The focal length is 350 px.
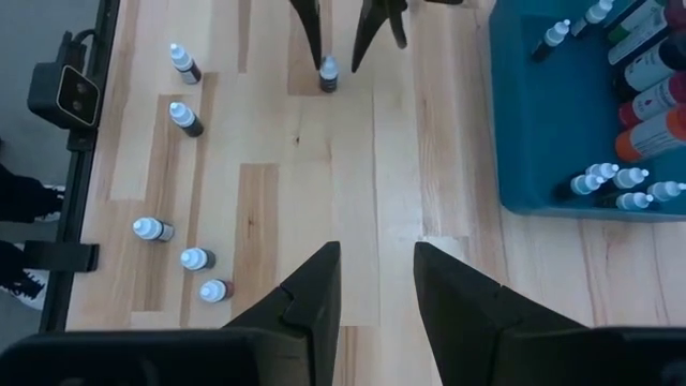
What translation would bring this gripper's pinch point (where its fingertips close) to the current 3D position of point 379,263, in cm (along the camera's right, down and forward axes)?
(2.3, 4.5, 21.6)

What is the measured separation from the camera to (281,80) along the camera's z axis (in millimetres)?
365

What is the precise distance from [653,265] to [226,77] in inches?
18.42

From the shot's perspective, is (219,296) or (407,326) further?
(407,326)

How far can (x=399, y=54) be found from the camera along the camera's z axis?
14.93 inches

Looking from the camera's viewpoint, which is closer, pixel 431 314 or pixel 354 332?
pixel 431 314

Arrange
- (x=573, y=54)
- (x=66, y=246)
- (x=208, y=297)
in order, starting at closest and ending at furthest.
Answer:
(x=208, y=297), (x=66, y=246), (x=573, y=54)

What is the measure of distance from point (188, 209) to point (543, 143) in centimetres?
36.5

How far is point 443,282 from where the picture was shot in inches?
3.16

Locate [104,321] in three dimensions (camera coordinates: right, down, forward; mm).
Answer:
(-211, 110, 303)

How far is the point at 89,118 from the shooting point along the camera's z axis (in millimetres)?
327

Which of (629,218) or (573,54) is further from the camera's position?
(573,54)

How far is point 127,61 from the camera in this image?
14.27 inches

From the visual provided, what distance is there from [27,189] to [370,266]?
1.239 meters

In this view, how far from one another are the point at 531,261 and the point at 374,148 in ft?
0.612

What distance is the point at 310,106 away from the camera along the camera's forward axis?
0.360m

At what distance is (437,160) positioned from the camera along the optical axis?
352 mm

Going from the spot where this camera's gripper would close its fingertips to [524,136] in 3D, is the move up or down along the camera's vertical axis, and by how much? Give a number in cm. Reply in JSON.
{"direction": "up", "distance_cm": 7.0}

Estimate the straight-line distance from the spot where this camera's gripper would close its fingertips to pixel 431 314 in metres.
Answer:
0.026

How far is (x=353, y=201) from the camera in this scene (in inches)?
13.32

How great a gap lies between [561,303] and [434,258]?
30.7 cm

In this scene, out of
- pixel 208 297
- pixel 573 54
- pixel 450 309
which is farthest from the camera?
pixel 573 54

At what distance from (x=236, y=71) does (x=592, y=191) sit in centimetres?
36.6

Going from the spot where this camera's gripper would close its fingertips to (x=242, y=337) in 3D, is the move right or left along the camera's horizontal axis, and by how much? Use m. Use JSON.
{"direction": "left", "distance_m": 0.021}

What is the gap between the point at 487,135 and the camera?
0.361 m

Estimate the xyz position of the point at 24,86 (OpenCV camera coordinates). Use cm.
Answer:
(-116.7, -39.9, 125.6)

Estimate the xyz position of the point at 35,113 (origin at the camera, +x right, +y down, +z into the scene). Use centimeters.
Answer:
(-26.5, -7.1, 29.6)
